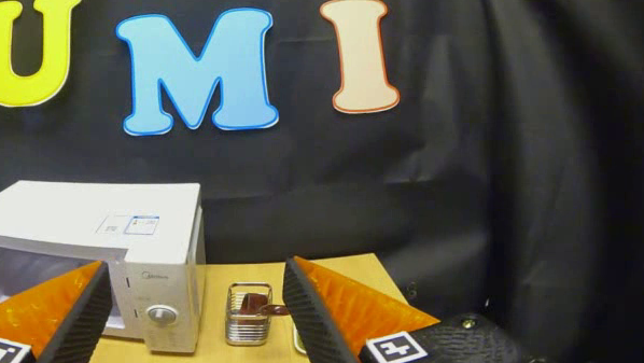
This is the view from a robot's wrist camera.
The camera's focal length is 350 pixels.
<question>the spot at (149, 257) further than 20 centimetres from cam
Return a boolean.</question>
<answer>true</answer>
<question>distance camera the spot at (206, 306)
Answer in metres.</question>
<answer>approximately 0.630 metres</answer>
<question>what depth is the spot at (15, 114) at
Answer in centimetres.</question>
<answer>approximately 51.7 centimetres</answer>
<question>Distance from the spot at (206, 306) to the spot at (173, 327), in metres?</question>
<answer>approximately 0.201 metres</answer>
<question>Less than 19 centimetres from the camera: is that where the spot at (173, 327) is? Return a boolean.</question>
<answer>false</answer>
